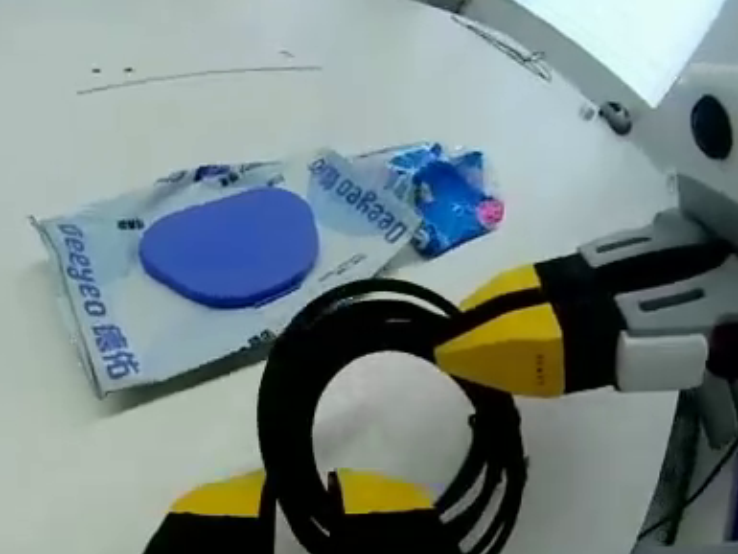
I'd like to know how much farther the small blue packet @ (449, 194) is than the flat printed plastic bag @ (129, 309) from where the camera is.
17.8 centimetres
How far does the white desk @ (62, 69) lie from the point of view of this shot?
27.2 centimetres
Checking: how far is the spot at (413, 384) from my camera right now?
22.3 centimetres
How far away does the spot at (282, 156) sit from the point where this was shot?
30.2 centimetres
Let me check the distance from the spot at (60, 537) to the spot at (418, 232).
27.7 centimetres
Work out whether the spot at (616, 221) or the spot at (60, 537) is the more distant one.
The spot at (616, 221)
What's the range from the camera to the spot at (505, 58)?
108.0 centimetres
Depth estimate for the spot at (418, 232), please.
28.4 centimetres
